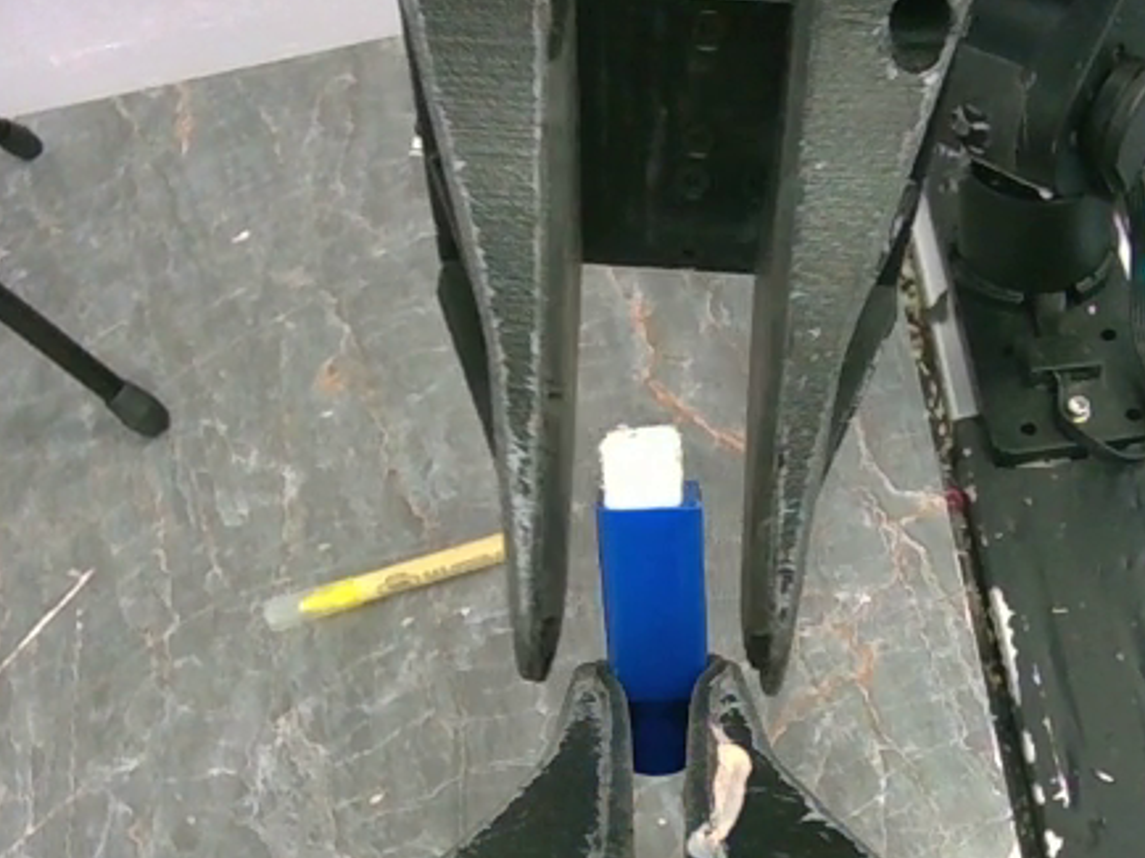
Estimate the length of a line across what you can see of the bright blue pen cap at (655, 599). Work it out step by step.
Real size ≈ 1.2 cm
Endpoints: (603, 602), (706, 597)
Size in pixels = √((706 − 603)² + (602 − 597)²) = 103 px
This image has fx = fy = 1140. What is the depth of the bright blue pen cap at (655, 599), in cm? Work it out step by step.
Depth = focal length × real size ÷ size in pixels = 1140 × 1.2 ÷ 103 = 13.3 cm
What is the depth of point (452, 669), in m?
0.44
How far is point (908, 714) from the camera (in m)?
0.40
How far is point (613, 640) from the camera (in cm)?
13.2
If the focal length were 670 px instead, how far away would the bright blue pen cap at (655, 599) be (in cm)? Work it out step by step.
Depth = focal length × real size ÷ size in pixels = 670 × 1.2 ÷ 103 = 7.8 cm
